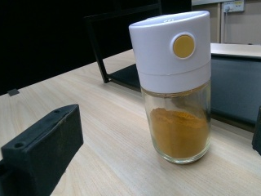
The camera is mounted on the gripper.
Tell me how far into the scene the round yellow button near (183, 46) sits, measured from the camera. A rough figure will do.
around 11 cm
